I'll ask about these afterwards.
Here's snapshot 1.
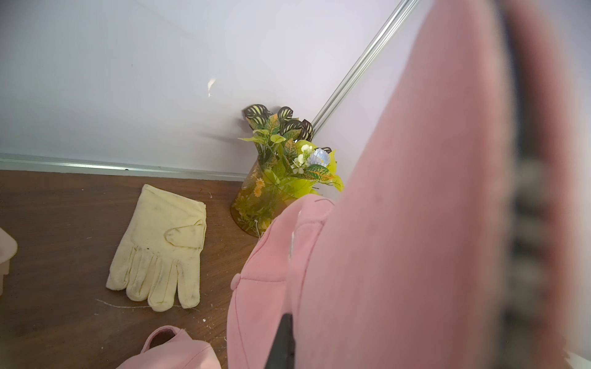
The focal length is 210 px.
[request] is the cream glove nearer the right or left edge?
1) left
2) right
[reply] 1) left
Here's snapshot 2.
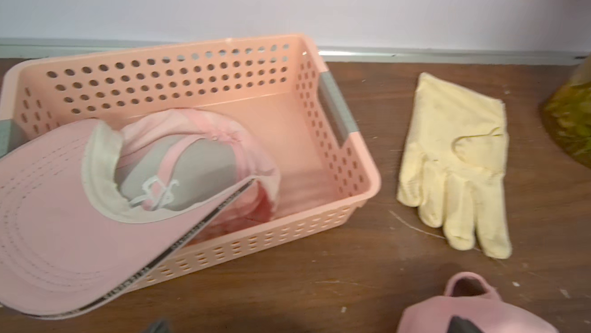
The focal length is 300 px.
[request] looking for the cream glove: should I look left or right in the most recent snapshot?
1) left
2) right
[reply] 2) right
